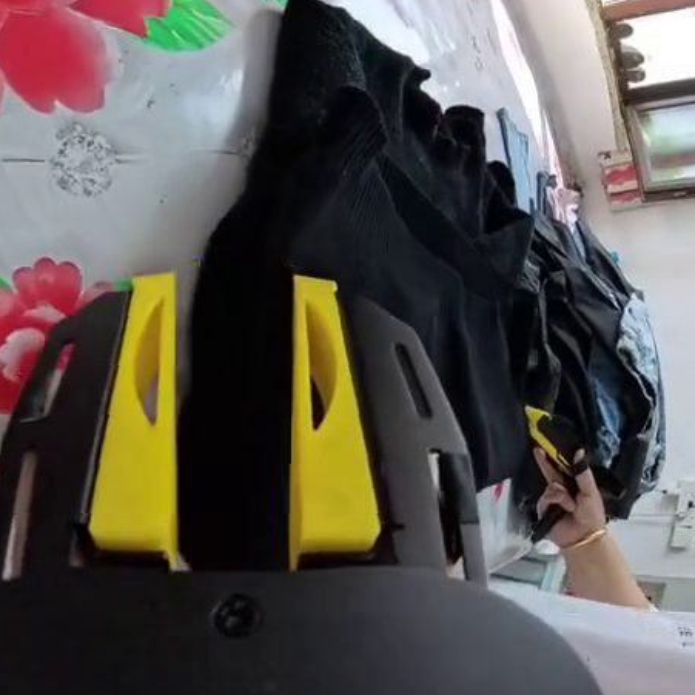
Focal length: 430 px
Subtracting the depth of the point at (51, 268) from that of the point at (154, 248) gives 48 mm.
In this image, the depth of the point at (523, 142) is roughly 1138 mm.
The real-world distance between the point at (154, 248) and the point at (227, 111) is approximately 114 mm.
The point at (523, 142) and the point at (572, 65) sit about 1309 mm from each other.
Comparing the point at (631, 332) with the point at (572, 65), the object at greater depth is the point at (572, 65).
